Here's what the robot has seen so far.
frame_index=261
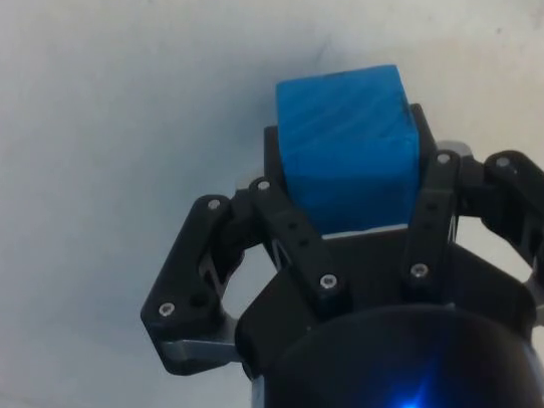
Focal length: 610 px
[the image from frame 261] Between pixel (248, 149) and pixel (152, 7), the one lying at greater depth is pixel (248, 149).
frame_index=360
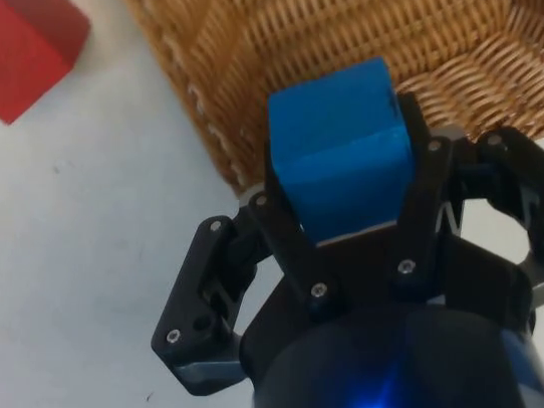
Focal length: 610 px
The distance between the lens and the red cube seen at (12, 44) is 10.8 inches.
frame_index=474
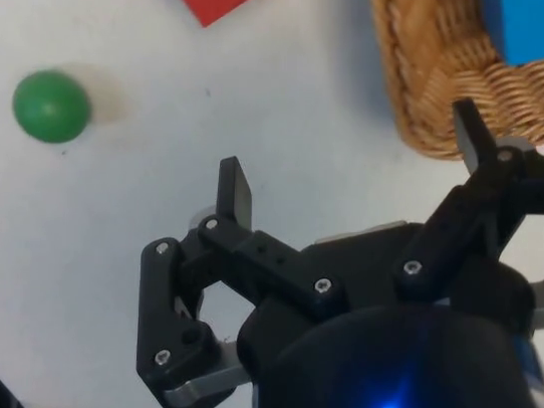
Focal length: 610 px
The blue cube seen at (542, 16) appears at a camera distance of 11.3 inches.
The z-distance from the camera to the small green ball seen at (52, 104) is 14.3 inches.
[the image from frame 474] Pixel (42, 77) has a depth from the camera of 14.5 inches.
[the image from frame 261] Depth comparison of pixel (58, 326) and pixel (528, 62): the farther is pixel (58, 326).
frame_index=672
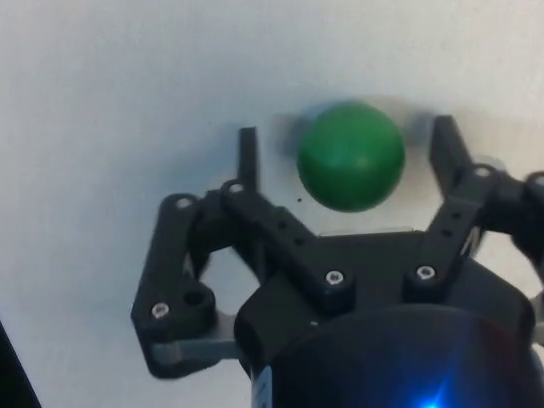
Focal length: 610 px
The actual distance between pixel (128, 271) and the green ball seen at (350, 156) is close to 6.6 inches.
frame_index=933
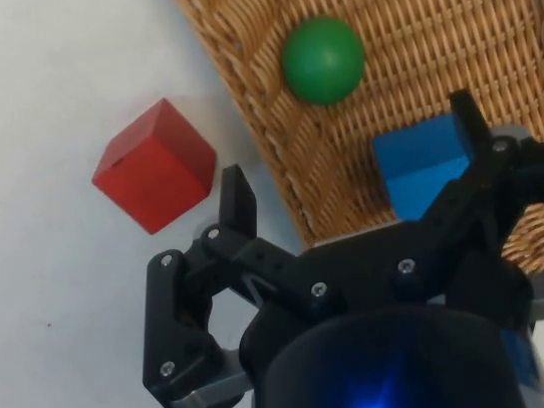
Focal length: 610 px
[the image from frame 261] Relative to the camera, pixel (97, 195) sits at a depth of 14.3 inches.
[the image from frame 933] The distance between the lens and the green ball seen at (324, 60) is 12.4 inches.
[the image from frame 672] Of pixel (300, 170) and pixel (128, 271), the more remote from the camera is pixel (128, 271).
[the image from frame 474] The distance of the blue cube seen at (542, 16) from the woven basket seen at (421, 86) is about 2.7 inches.
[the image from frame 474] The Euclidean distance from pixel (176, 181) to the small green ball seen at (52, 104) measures 4.2 inches.
